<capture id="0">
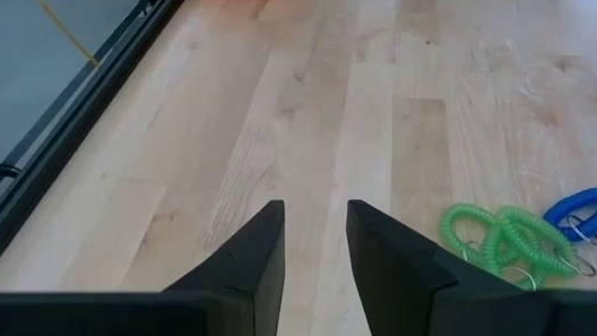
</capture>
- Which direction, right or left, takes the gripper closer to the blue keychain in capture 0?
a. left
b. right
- b
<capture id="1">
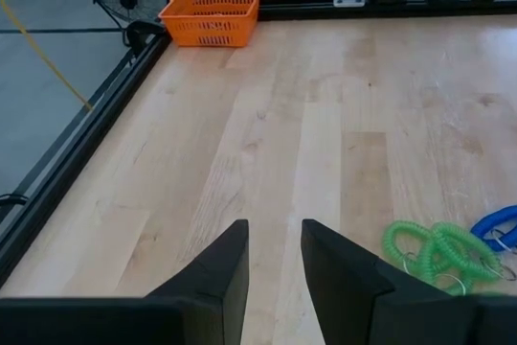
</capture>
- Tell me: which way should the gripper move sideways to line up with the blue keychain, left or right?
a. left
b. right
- b
